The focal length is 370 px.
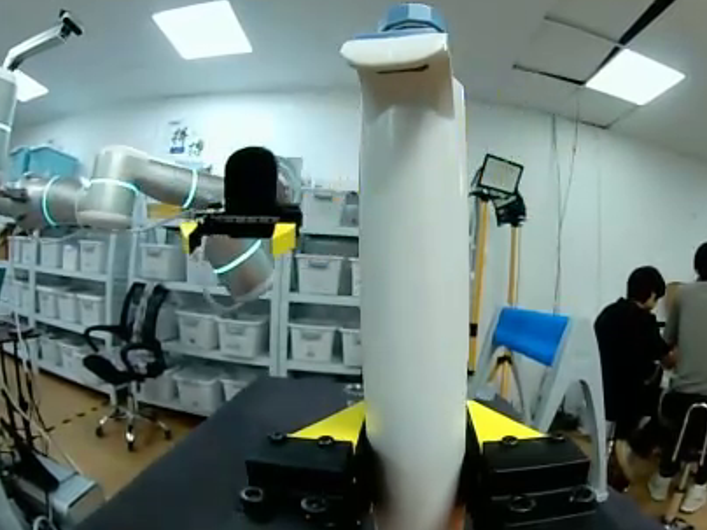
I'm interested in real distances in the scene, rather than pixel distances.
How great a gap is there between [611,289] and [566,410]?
43.80 inches

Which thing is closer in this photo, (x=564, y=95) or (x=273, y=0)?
(x=273, y=0)

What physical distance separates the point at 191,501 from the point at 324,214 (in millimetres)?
1993

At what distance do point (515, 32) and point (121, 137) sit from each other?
11.533 feet

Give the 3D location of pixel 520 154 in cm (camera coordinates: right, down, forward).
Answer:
(133.9, -92.2, 271.2)

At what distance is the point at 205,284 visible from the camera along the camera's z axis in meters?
2.296

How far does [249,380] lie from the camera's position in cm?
231.2

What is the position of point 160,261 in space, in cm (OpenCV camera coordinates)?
(-131.8, -2.9, 226.0)

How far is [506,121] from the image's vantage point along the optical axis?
2.742 m

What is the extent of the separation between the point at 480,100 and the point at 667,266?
2.364 m

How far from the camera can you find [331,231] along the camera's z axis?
227.7cm

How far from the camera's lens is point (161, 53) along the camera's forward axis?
2272mm

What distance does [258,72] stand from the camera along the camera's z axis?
2.652 meters

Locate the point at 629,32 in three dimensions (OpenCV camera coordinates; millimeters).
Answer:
(1542, -1429, 1402)

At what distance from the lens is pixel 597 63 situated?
72.14 inches

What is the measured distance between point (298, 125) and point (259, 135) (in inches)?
13.16

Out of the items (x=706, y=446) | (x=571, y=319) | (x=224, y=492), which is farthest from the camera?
(x=706, y=446)

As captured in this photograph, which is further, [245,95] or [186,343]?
[245,95]

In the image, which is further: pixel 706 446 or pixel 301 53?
pixel 301 53

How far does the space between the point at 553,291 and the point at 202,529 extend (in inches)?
113.61

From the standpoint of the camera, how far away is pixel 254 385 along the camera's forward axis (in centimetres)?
94.3

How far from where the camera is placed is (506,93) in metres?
2.558

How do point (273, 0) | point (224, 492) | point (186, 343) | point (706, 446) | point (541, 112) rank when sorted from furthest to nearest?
point (541, 112) > point (186, 343) > point (273, 0) > point (706, 446) > point (224, 492)
